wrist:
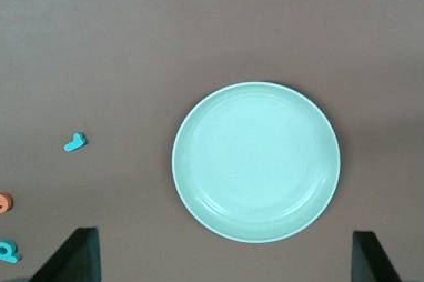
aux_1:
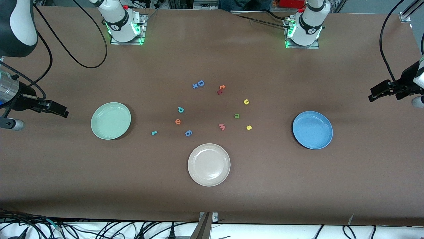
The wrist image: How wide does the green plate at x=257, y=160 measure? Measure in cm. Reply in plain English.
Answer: From the image, the width of the green plate at x=257, y=160 is estimated at 19.9 cm.
